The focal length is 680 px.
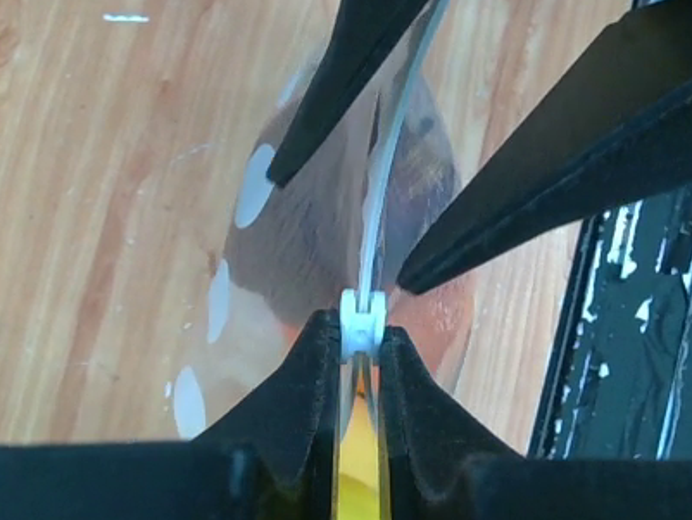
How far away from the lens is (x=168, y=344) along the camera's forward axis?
0.393 m

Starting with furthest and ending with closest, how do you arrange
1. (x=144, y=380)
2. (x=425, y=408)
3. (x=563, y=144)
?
1. (x=144, y=380)
2. (x=563, y=144)
3. (x=425, y=408)

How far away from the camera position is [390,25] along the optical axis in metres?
0.103

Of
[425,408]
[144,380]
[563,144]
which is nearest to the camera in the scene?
[425,408]

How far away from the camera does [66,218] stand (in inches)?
15.56

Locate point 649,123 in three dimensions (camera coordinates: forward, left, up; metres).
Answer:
(0.097, -0.045, 0.020)

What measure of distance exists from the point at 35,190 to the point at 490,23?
0.947 ft

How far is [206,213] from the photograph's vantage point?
1.301 ft

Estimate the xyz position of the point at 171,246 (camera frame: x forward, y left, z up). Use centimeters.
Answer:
(39.6, 10.1, 0.8)

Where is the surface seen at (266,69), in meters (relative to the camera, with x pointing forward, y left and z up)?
(0.401, 0.047, 0.113)

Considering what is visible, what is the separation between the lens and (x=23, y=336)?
39.2cm

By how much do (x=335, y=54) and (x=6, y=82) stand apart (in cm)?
35.7

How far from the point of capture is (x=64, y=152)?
15.63 inches

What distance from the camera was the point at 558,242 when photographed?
0.399m

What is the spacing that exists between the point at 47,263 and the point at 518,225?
0.342 m

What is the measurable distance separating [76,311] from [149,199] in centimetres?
7.7

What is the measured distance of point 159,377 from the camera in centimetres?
39.2

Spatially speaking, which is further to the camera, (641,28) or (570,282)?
(570,282)

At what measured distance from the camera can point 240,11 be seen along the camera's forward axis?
40.2 centimetres

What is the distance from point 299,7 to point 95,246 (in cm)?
18.6

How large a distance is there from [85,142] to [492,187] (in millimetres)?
329

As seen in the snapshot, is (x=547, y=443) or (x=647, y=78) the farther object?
(x=547, y=443)
